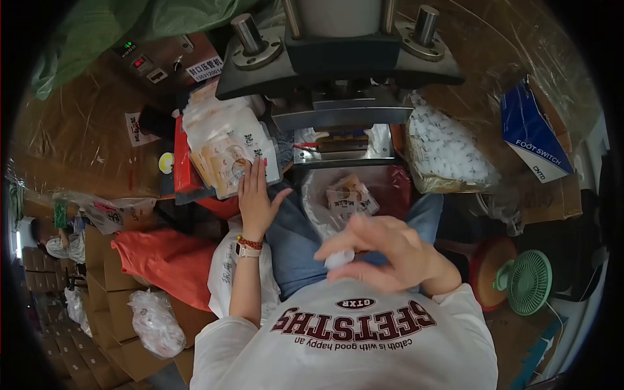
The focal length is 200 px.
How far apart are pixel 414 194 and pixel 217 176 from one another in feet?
1.91

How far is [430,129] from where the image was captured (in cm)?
35.1

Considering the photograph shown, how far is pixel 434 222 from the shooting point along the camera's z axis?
0.53m

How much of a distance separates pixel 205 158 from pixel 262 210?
0.19 meters

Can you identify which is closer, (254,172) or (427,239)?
(254,172)

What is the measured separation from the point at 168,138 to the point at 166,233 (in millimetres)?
315

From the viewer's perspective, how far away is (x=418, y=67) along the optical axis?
0.431ft

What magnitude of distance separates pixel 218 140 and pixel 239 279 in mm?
314

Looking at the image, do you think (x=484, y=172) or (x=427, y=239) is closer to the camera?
(x=484, y=172)

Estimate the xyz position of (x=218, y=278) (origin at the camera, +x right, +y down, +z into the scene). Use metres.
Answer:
(-0.261, 0.219, 0.499)

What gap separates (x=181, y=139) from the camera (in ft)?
1.42

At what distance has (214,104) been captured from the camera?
15.80 inches

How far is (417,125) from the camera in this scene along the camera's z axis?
0.36 m

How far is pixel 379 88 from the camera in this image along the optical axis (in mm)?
242

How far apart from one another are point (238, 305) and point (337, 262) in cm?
31.9

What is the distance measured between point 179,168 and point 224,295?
36.6 cm

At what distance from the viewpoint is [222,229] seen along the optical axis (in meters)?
1.18

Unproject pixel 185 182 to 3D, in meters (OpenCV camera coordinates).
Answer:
(-0.303, -0.046, 0.418)

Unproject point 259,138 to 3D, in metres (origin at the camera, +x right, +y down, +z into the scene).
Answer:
(-0.116, -0.144, 0.431)

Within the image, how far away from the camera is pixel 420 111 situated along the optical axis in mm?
353
